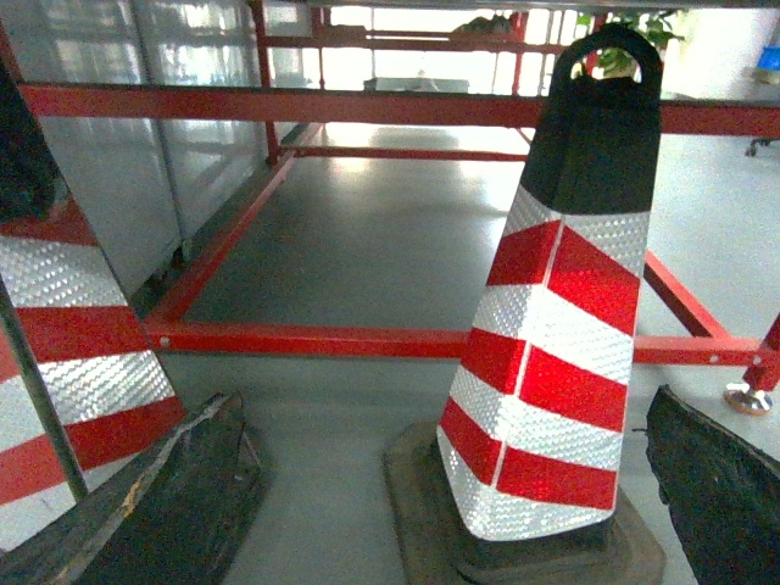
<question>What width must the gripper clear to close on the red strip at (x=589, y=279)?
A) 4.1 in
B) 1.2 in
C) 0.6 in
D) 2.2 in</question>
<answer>D</answer>
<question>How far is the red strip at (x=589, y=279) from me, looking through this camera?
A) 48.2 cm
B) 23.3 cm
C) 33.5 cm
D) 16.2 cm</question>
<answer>A</answer>
